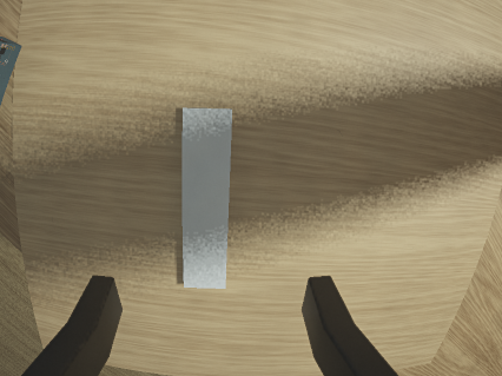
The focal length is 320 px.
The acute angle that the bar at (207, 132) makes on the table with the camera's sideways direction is 87 degrees.
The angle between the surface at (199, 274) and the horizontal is 0 degrees.
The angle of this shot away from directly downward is 18 degrees.
